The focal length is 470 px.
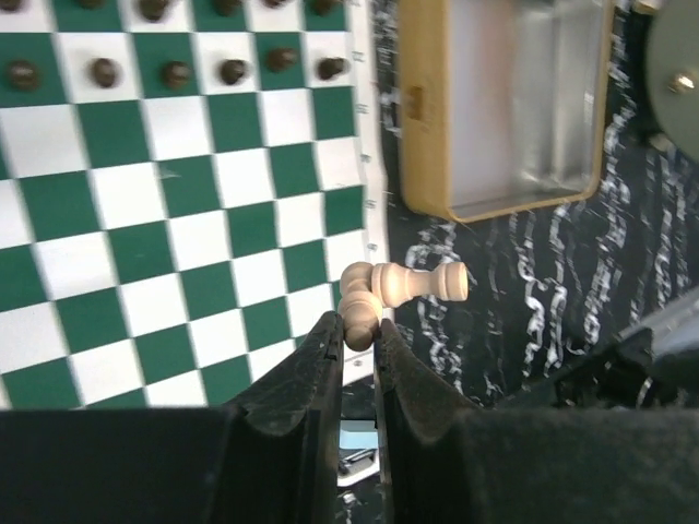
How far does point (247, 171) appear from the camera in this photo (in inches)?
12.89

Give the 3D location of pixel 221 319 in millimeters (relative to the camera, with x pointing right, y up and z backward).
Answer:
(-92, -41, -343)

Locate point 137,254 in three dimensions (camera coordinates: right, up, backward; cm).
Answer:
(-13.5, 0.5, -30.5)

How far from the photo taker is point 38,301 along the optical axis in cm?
28.5

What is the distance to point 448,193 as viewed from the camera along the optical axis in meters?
0.348

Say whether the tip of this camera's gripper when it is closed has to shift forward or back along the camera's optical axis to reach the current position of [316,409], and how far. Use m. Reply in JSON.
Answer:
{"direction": "back", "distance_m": 0.076}

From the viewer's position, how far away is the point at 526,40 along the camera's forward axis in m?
0.422

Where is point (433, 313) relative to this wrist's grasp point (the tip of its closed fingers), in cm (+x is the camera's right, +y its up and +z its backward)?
(7.7, -3.0, -29.5)

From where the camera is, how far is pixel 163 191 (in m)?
0.305

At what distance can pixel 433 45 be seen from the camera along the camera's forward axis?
32.9 cm

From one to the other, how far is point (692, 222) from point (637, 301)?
0.502 ft

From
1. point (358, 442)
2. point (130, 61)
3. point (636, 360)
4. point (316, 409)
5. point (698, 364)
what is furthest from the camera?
point (636, 360)

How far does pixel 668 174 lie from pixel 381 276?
607mm

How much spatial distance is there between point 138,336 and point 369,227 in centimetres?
18.9

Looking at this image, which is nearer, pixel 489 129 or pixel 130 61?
pixel 130 61

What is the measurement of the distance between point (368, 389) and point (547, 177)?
27.7 cm

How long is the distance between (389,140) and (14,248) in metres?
0.262

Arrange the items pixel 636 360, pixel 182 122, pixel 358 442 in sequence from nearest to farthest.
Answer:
pixel 182 122
pixel 358 442
pixel 636 360

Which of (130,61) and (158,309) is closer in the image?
(130,61)

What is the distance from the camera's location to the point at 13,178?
266 millimetres

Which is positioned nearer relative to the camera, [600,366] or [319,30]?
[319,30]

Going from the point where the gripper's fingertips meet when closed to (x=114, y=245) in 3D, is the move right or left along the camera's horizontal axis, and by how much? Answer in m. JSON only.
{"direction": "left", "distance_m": 0.149}

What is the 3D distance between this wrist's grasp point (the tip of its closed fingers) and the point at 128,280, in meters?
0.213

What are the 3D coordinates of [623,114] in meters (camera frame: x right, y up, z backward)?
(0.309, 0.167, -0.519)

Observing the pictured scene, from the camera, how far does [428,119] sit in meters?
0.348

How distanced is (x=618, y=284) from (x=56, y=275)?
0.606m

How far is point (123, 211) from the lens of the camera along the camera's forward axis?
0.296 m
